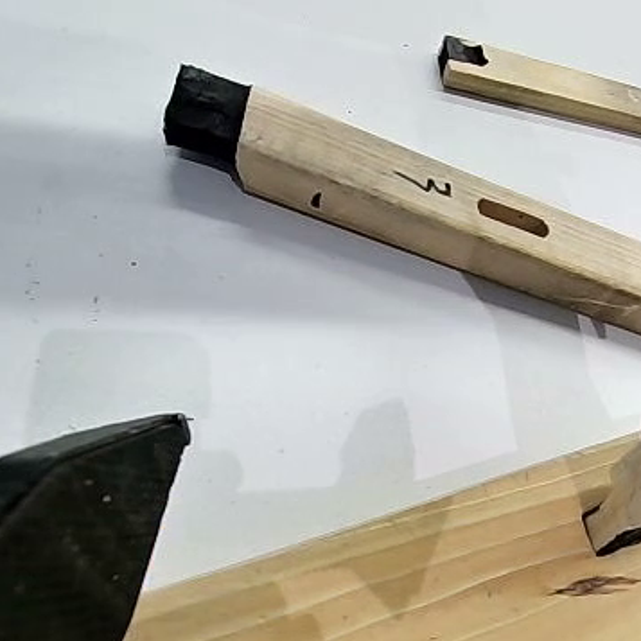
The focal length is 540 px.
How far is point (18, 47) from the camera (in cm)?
21.1
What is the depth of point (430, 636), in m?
0.15
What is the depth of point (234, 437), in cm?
17.6
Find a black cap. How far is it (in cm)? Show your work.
Location: (201, 112)
Endpoints: (167, 104), (241, 130)
Size in pixels = sqrt((241 - 167)**2 + (130 - 104)**2) = 78 px
Actual size ~ 2.7 cm
Distance from the camera = focal length * actual size / size in pixels = 540 * 2.7 / 78 = 18.7 cm
